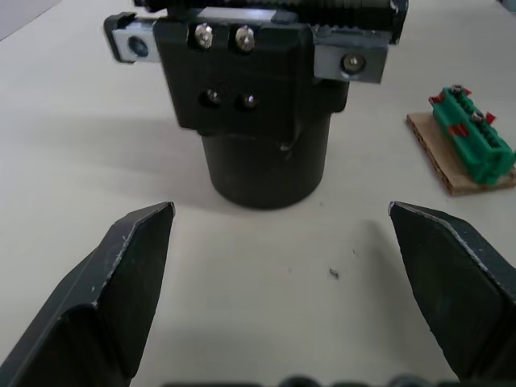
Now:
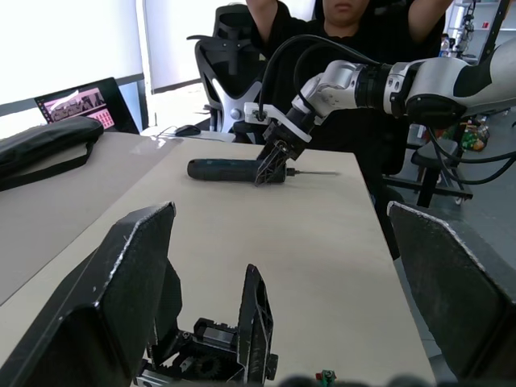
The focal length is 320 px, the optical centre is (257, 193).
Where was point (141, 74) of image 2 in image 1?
out of view
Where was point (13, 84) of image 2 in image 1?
out of view
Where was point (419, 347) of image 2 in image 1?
out of view
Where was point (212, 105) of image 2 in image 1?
out of view
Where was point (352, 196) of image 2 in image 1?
out of view
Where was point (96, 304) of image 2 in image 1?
on the gripper
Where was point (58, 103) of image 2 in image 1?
out of view
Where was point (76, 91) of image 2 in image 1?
out of view
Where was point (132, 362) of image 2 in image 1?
on the gripper
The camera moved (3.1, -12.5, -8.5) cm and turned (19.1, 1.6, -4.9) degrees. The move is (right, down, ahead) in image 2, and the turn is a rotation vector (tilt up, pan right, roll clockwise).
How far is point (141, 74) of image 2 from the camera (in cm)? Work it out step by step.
Match in image 1: out of view, so can't triangulate
Depth by eye ≈ 139.2 cm
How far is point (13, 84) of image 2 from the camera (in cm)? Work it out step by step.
Match in image 1: out of view, so can't triangulate
Depth by eye ≈ 85.8 cm
